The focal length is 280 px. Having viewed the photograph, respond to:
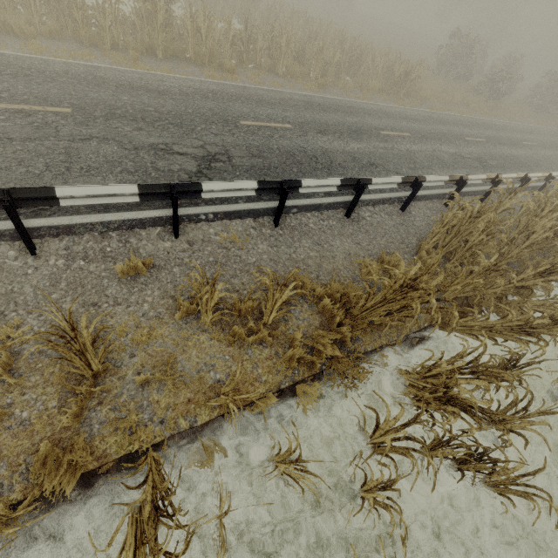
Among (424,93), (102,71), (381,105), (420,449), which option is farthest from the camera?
(424,93)

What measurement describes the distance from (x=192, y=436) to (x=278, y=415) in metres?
1.18

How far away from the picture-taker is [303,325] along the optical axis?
4.50m

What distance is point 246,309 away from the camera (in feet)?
13.7

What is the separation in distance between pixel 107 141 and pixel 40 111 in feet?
5.36

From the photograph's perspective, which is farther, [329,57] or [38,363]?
[329,57]

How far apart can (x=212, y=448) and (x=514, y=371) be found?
475cm

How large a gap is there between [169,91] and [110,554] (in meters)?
10.3

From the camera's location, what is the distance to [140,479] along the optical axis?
3.12 metres

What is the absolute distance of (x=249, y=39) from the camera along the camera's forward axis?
12.5m

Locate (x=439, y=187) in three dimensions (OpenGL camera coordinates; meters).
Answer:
(5.25, 2.97, -9.10)

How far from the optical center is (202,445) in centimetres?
329

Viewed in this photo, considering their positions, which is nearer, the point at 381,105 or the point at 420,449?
the point at 420,449

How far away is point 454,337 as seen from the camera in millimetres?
5879

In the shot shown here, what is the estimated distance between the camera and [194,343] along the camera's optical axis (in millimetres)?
3826

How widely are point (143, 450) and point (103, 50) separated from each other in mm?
12929

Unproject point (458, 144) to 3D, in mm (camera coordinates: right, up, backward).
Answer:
(8062, 6062, -12555)

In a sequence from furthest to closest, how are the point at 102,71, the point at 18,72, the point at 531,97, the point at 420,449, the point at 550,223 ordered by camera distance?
the point at 531,97 → the point at 102,71 → the point at 18,72 → the point at 550,223 → the point at 420,449

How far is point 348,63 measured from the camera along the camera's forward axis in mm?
17547

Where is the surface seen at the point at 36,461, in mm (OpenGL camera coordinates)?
(-2196, -1652, -2523)

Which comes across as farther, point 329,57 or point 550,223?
point 329,57

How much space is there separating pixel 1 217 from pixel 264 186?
13.5 feet

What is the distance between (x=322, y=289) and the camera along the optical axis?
15.6 ft
